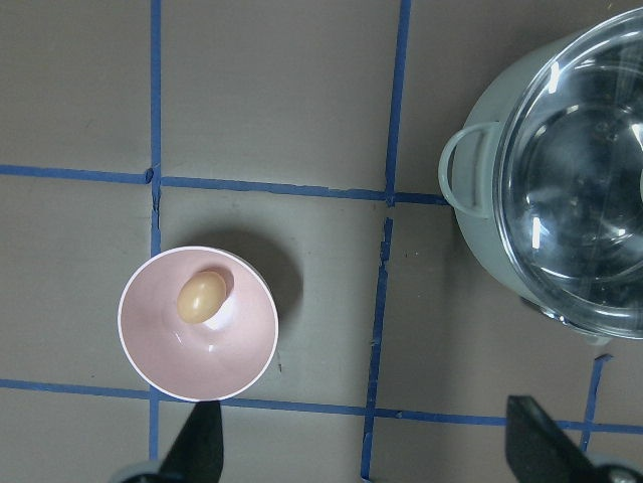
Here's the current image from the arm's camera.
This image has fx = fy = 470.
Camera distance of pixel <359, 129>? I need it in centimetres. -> I'd estimate 46.4 centimetres.
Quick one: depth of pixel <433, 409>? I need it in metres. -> Close to 0.513 metres.
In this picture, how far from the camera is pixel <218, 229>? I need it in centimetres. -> Depth: 48.6 centimetres.
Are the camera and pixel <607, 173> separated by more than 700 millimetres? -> No
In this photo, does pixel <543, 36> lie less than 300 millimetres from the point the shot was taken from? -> No
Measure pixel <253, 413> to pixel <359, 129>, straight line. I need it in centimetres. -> Best guess: 32.8 centimetres.
